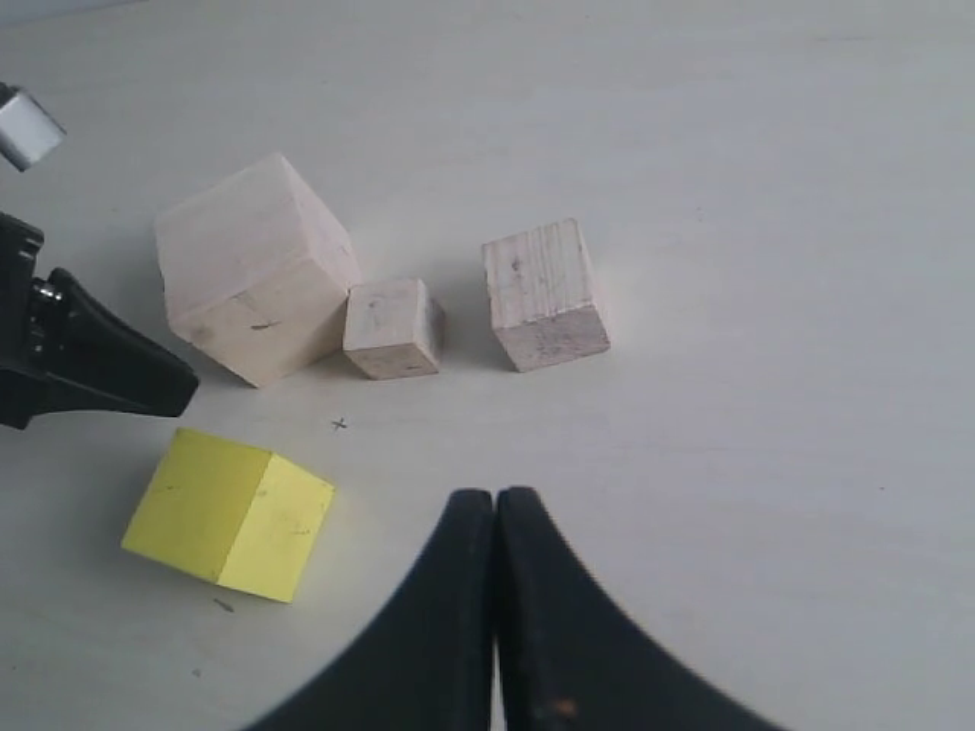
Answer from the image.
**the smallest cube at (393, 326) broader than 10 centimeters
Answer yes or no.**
No

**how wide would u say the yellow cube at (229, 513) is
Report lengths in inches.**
About 3.2 inches, judging by the image.

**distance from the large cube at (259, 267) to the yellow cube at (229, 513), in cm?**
11.9 centimeters

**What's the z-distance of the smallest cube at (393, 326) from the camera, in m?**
Close to 0.379 meters.

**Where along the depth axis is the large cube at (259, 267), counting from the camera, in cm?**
Close to 37.2 centimeters.

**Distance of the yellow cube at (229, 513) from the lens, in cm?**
About 33.5 centimeters.

